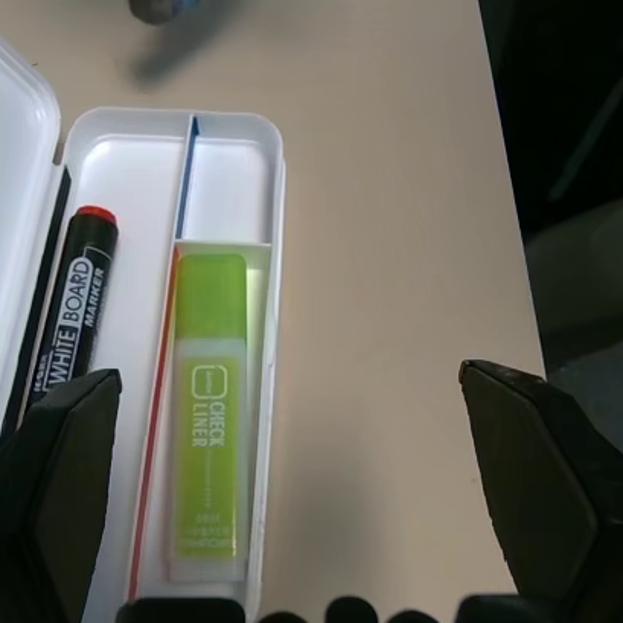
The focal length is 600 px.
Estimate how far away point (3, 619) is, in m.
0.077
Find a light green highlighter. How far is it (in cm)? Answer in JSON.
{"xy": [209, 483], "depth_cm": 18.8}
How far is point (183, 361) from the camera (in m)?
0.203
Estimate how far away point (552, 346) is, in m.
0.405
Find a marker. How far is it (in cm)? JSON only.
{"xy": [73, 308], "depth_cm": 20.4}
